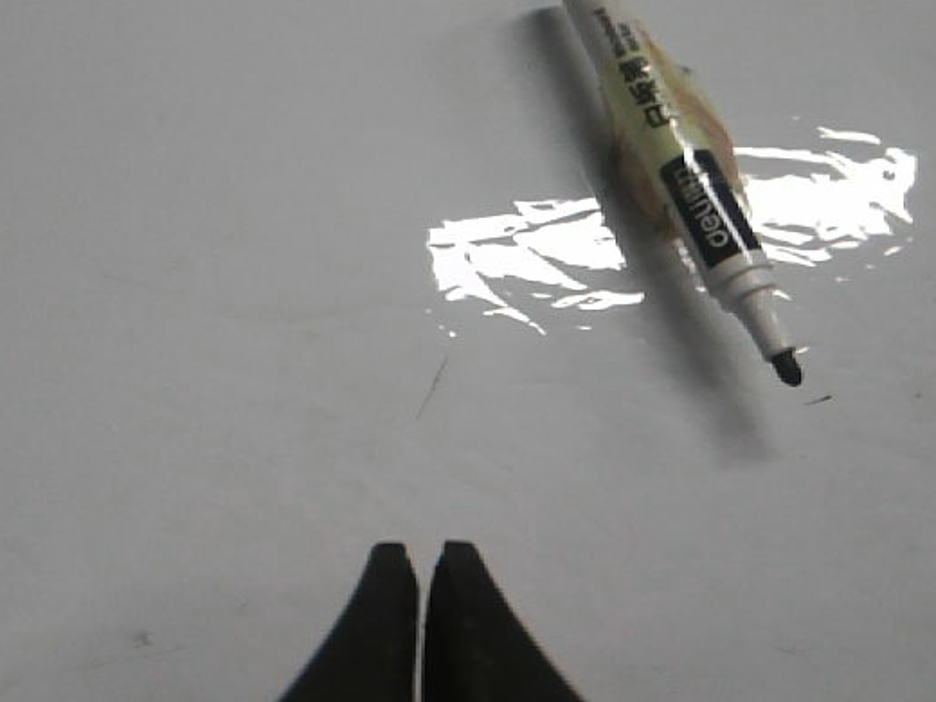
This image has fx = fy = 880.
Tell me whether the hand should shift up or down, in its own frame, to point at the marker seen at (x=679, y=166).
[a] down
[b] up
b
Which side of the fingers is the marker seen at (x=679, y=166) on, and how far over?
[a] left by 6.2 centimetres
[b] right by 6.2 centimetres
b
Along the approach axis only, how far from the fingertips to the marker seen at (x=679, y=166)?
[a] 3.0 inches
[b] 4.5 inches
b
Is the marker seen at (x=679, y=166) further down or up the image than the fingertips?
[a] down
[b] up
b
